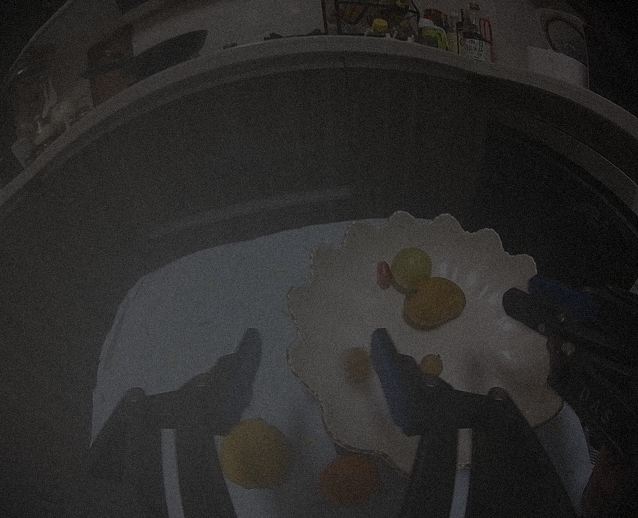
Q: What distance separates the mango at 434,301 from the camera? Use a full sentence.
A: The image puts the mango at 434,301 at a depth of 22.2cm.
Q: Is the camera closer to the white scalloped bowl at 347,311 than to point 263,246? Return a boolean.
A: true
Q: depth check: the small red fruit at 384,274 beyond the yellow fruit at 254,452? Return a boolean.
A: true
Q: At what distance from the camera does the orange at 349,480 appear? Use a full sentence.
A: Relative to the camera, the orange at 349,480 sits at a depth of 12.6cm.
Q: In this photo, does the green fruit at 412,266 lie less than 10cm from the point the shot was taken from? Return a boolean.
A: false
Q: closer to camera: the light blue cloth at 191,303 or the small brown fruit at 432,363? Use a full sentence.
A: Checking the light blue cloth at 191,303 against the small brown fruit at 432,363, the one with less depth is the small brown fruit.
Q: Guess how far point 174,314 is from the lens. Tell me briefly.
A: Point 174,314 has a depth from the camera of 28.7cm.
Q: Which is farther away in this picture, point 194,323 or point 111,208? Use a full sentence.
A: Of the pair point 194,323 and point 111,208, the one farther out is point 111,208.
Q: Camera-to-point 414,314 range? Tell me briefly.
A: In this image, the depth of point 414,314 is roughly 22.7cm.
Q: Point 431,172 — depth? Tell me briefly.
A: The camera sees point 431,172 at a depth of 61.4cm.
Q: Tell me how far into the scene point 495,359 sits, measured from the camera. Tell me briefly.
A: The camera's distance to point 495,359 comes out to 19.6cm.
